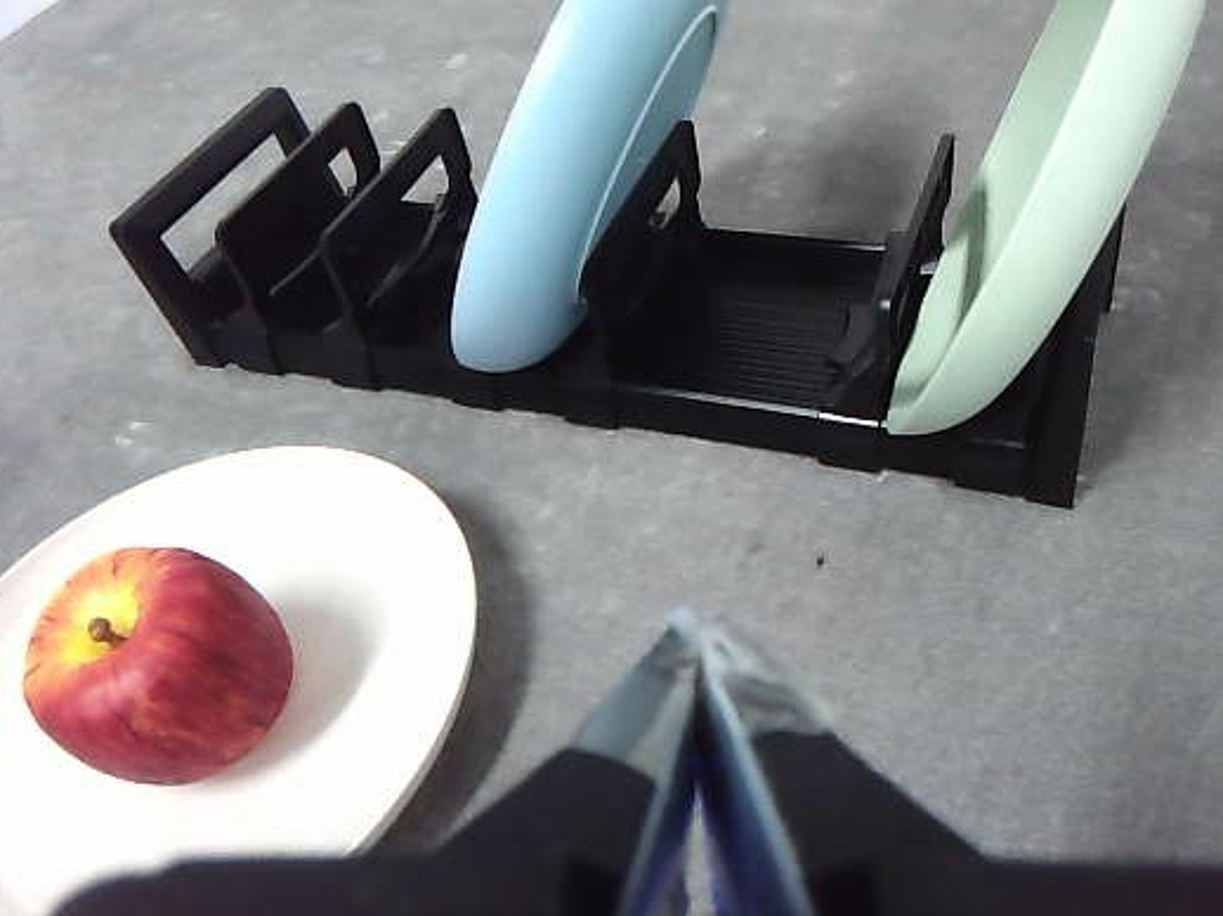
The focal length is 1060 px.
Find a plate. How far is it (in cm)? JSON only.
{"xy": [374, 591], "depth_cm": 38.3}
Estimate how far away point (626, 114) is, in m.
0.323
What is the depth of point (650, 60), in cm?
32.4
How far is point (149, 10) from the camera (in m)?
0.823
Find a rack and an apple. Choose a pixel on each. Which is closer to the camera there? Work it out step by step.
Rack: at (730, 343), depth ≈ 44.9 cm
Apple: at (157, 666), depth ≈ 30.3 cm
Comparison: 30.3 < 44.9
Closer to the camera: apple
